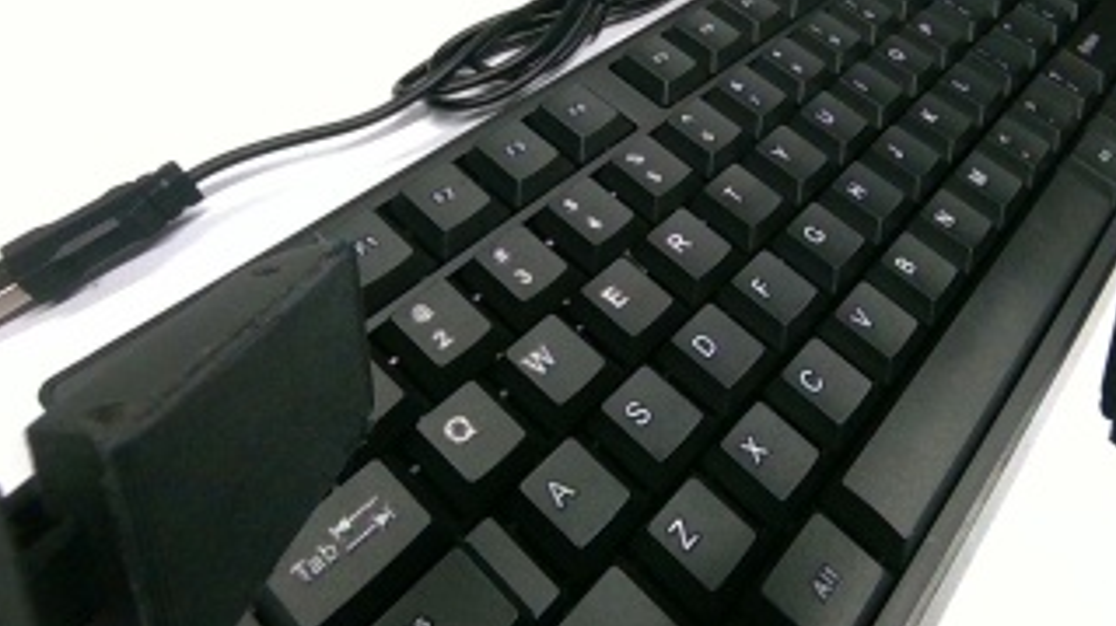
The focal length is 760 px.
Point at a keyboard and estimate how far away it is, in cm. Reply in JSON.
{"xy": [732, 278], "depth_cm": 15.7}
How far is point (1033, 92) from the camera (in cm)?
20.8
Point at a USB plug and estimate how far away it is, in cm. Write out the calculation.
Location: (57, 257)
Opposite edges: (57, 225), (86, 281)
Span in pixels = sqrt((86 - 57)^2 + (281 - 225)^2) = 63 px
Actual span: about 1.2 cm
Depth = focal length * actual span / span in pixels = 760 * 1.2 / 63 = 14.5 cm
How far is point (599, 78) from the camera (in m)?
0.18
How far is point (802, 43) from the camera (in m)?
0.20
